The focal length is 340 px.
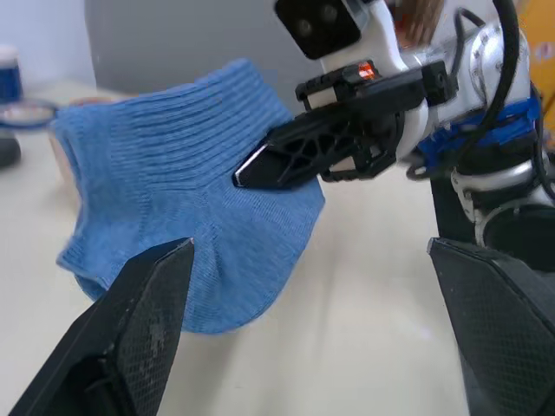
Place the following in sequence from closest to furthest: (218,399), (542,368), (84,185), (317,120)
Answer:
(542,368), (84,185), (317,120), (218,399)

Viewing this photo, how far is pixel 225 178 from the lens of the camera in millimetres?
149

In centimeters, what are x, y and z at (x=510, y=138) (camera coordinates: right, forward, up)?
(16.0, 23.2, 4.8)

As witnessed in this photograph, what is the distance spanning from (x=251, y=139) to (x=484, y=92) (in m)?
0.164

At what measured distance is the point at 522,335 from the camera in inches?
2.49

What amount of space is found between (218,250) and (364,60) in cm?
12.3

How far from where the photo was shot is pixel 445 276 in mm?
94

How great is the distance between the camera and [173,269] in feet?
0.272

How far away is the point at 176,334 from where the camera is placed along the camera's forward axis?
0.084m

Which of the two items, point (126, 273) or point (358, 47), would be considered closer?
point (126, 273)

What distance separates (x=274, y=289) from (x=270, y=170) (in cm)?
5.4

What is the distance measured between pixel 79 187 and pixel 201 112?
0.179ft

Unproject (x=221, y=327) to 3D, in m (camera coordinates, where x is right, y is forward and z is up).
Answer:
(-0.022, 0.133, -0.047)

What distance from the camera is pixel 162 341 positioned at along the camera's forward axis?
2.91 inches

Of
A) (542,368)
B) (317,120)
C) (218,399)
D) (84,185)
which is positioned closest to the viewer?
(542,368)

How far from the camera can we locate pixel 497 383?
7.0 centimetres

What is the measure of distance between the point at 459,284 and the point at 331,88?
0.120 meters

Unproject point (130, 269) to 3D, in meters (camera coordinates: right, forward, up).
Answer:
(-0.032, 0.073, -0.013)

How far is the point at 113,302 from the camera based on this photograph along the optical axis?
6.4cm

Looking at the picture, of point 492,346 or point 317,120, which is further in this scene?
point 317,120

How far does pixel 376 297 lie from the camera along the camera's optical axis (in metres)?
0.349

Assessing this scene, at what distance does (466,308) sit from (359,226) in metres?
0.369

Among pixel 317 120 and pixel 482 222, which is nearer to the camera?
pixel 317 120
